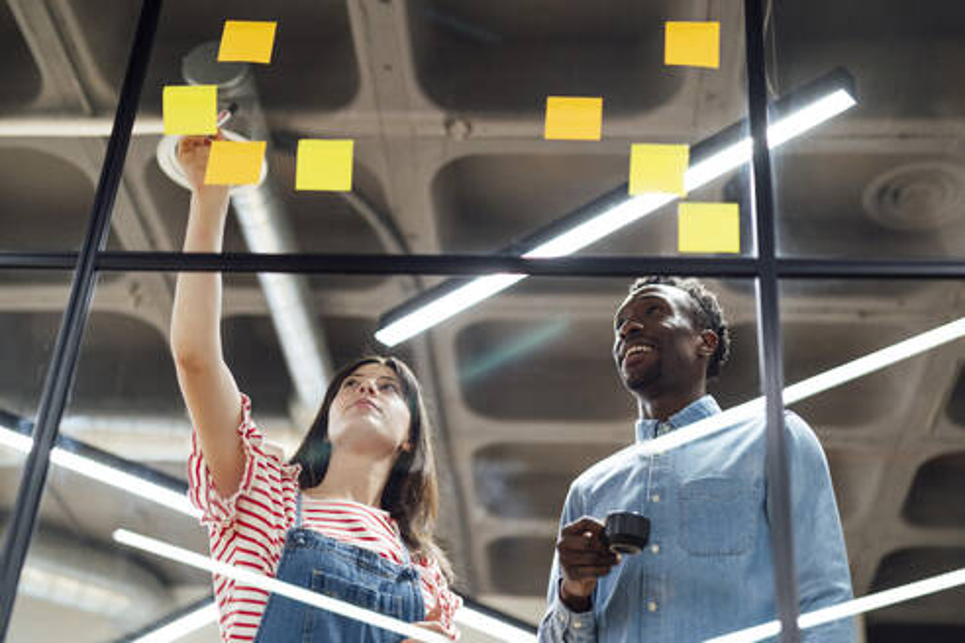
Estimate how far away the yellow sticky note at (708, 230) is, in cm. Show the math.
Endpoints: (677, 227), (740, 227)
Actual size ≈ 10.6 cm
Size in pixels = 740 - 677 = 63 px
Focal length ≈ 1120 px
Distance = focal length × actual size / size in pixels = 1120 × 10.6 / 63 = 188.4 cm
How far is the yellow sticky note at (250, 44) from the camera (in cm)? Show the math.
Endpoints: (219, 42), (274, 42)
Actual size ≈ 11.2 cm
Size in pixels = 274 - 219 = 55 px
Distance = focal length × actual size / size in pixels = 1120 × 11.2 / 55 = 228.1 cm
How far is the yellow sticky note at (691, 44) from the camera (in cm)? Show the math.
Endpoints: (663, 44), (720, 44)
Actual size ≈ 10.7 cm
Size in pixels = 720 - 663 = 57 px
Distance = focal length × actual size / size in pixels = 1120 × 10.7 / 57 = 210.2 cm
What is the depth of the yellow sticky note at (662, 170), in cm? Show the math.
Endpoints: (629, 168), (688, 168)
Actual size ≈ 10.4 cm
Size in pixels = 688 - 629 = 59 px
Distance = focal length × actual size / size in pixels = 1120 × 10.4 / 59 = 197.4 cm
